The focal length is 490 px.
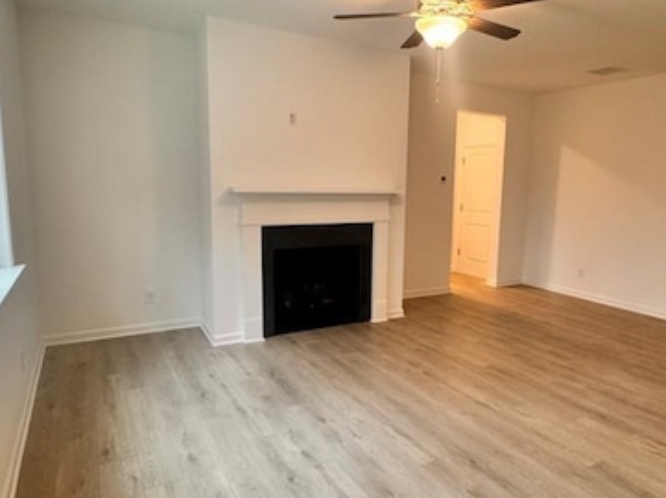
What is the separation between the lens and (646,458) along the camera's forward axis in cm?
237

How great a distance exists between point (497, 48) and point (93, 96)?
333 cm

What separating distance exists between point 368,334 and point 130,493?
248 cm

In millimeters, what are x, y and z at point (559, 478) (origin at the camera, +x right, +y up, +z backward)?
(1077, -1082, -2228)

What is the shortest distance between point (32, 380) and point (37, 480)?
43.4 inches

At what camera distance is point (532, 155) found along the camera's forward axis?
20.6 ft

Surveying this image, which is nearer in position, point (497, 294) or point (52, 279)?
point (52, 279)

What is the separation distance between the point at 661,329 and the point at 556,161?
240 cm

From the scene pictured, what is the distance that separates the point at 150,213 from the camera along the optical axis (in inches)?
170

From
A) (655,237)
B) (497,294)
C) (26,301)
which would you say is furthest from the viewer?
(497,294)

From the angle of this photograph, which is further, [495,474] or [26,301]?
[26,301]

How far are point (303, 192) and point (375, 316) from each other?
1.42m

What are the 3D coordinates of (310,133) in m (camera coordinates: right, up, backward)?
(-0.16, 0.98, -4.25)

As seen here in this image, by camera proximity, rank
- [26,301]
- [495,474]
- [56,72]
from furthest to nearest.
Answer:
1. [56,72]
2. [26,301]
3. [495,474]

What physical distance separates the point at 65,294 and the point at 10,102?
1.57 m

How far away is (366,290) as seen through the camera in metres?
4.69

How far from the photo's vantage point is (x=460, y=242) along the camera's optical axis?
7.06 meters

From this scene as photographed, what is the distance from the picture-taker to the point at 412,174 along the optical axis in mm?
5483

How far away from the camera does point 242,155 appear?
4.01 m

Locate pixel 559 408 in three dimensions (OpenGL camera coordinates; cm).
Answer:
(141, -98, -292)

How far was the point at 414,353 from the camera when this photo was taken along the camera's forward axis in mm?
3881

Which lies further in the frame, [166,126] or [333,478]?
[166,126]

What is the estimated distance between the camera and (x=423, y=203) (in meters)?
5.60
